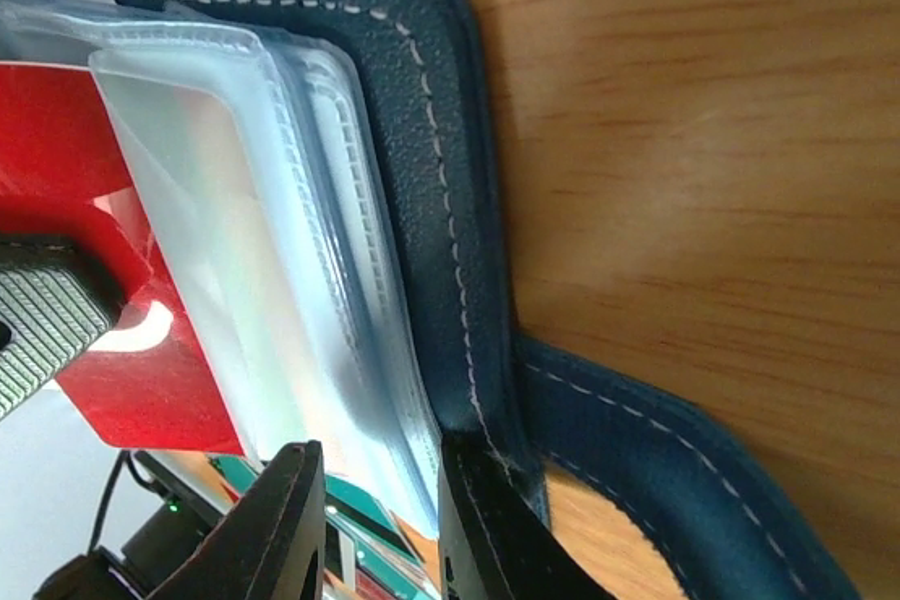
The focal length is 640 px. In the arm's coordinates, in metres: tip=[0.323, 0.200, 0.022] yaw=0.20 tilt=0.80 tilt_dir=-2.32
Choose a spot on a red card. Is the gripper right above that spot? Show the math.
Red card: at (12, 146)
Going straight down, the gripper lands at: (388, 465)
Offset right in the picture ≈ -0.058 m
Offset up in the picture ≈ 0.037 m
Picture right, in the arm's axes = (cos(yaw), sin(yaw)) = (cos(0.20), sin(0.20)) = (0.980, 0.199)
Picture up, in the arm's axes = (-sin(yaw), cos(yaw)) = (-0.199, 0.980)
Move = offset right * picture right + offset up * picture up = -0.058 * (0.980, 0.199) + 0.037 * (-0.199, 0.980) = (-0.064, 0.025) m
Goal = tip + move = (0.323, 0.200) + (-0.064, 0.025) = (0.259, 0.225) m
Length of the move = sqrt((-0.064)^2 + 0.025^2) = 0.069 m
Lined up (within 0.02 m)? 0.069 >= 0.02, so no
